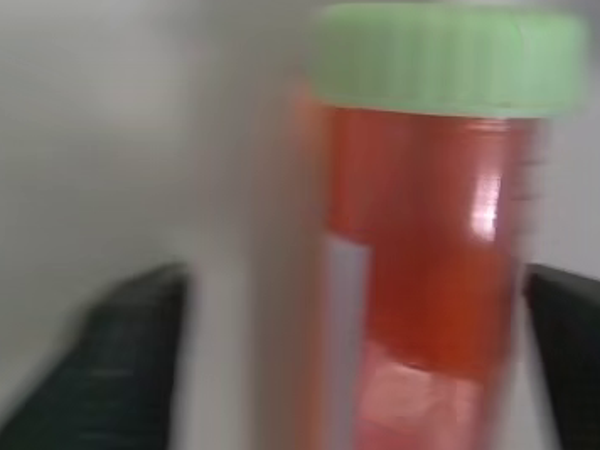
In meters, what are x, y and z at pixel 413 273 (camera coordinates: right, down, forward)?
(0.016, 0.007, 0.092)

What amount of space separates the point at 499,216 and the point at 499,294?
1.2 centimetres

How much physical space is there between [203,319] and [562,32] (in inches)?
2.55

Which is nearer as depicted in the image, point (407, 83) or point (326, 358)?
point (407, 83)

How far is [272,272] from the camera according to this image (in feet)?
0.346

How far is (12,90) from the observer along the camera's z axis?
0.092m

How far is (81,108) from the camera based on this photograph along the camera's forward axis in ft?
0.309

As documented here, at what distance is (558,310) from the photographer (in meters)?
0.094

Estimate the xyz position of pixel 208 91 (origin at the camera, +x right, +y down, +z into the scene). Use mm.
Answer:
(-14, -20, 98)

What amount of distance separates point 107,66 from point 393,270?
1.95 inches

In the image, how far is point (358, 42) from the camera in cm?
8.0

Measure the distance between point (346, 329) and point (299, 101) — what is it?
1.38 inches

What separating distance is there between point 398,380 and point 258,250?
0.029 m

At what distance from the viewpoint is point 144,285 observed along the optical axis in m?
0.095

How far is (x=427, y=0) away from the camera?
103mm

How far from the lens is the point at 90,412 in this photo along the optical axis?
0.217ft

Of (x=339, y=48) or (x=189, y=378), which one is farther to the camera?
(x=189, y=378)

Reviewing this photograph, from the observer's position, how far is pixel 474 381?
98mm

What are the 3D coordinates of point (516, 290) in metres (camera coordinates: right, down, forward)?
(0.034, 0.010, 0.104)

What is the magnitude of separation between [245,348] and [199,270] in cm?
1.5
